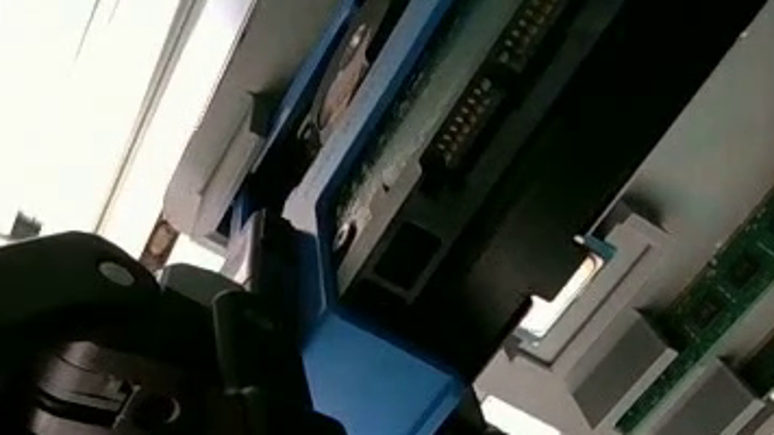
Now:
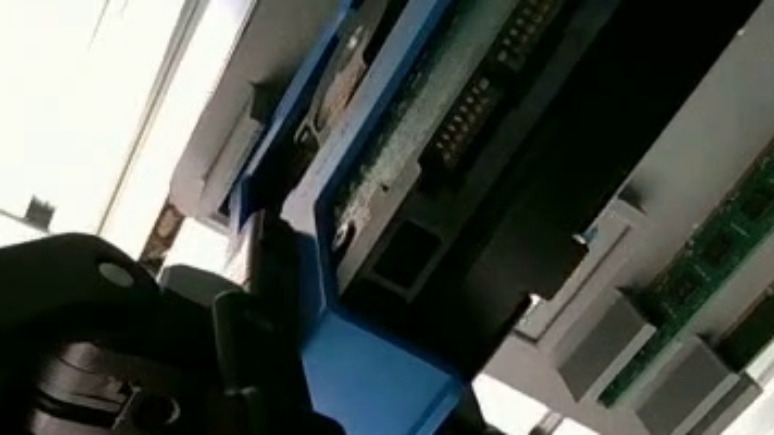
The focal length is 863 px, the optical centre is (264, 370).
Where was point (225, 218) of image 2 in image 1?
[222, 236]
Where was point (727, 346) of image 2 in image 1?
[751, 369]
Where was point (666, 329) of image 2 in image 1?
[689, 354]
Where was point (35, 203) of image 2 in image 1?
[21, 219]
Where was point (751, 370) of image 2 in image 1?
out of view
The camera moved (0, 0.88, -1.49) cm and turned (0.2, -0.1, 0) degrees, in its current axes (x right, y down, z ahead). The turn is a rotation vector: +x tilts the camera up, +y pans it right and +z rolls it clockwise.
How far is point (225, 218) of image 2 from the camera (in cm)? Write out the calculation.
Same point in image 1: (222, 236)
Lens distortion: small
With the camera's turn undone = (222, 236) rotated by (-0.2, 0.1, 0) degrees = (224, 239)
Disparity in y = 239 - 218 = 21 px
Pixels from centre = 239 - 370 = -131 px
Depth = (focal length · move down - pixels from centre · move ahead) / disparity = (863 · 0.88 - (-131) · (-1.49)) / 21 = (759.44 - 195.19) / 21 = 564.25 / 21 = 26.9 cm
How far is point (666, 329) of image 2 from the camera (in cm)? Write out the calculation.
Same point in image 1: (689, 354)
Lens distortion: small
With the camera's turn undone = (689, 354) rotated by (-0.2, 0.1, 0) degrees = (691, 357)
Disparity in y = 357 - 329 = 28 px
Pixels from centre = 357 - 370 = -13 px
Depth = (focal length · move down - pixels from centre · move ahead) / disparity = (863 · 0.88 - (-13) · (-1.49)) / 28 = (759.44 - 19.37) / 28 = 740.07 / 28 = 26.4 cm
